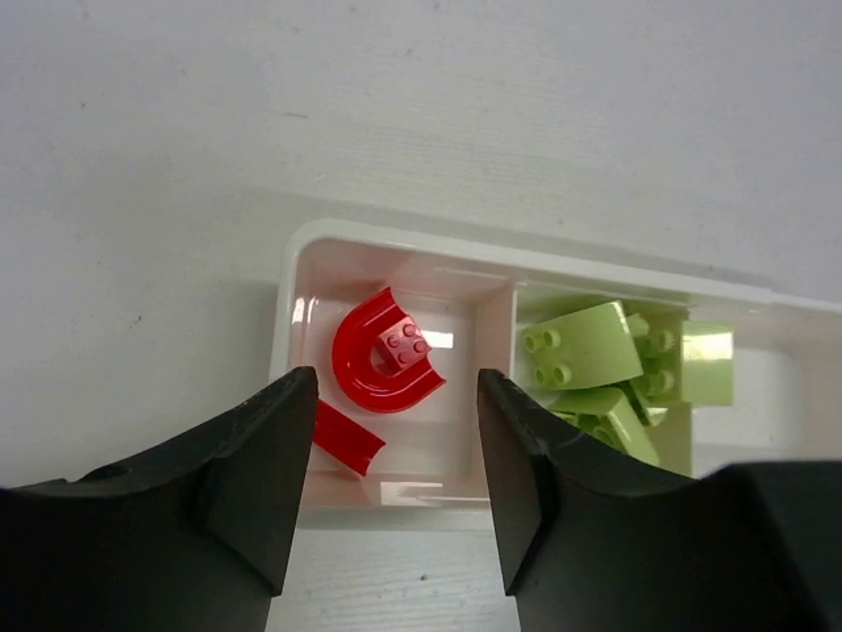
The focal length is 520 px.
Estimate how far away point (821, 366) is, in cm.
27.9
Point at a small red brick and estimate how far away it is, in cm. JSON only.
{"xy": [405, 345], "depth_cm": 21.3}
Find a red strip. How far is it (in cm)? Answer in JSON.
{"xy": [345, 439], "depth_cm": 20.6}
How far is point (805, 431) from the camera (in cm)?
28.4
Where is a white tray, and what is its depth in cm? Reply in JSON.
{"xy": [396, 242], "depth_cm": 17.6}
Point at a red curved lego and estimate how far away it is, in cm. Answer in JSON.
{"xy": [362, 382], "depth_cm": 20.9}
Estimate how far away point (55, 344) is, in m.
0.199
